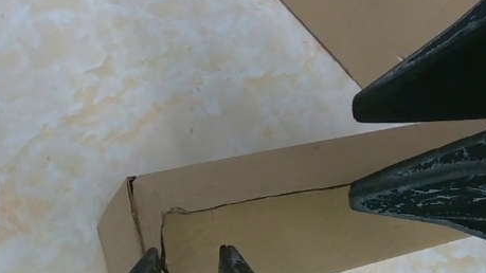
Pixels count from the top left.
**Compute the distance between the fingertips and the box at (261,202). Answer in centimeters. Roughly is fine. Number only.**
3

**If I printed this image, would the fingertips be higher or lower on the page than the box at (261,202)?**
lower

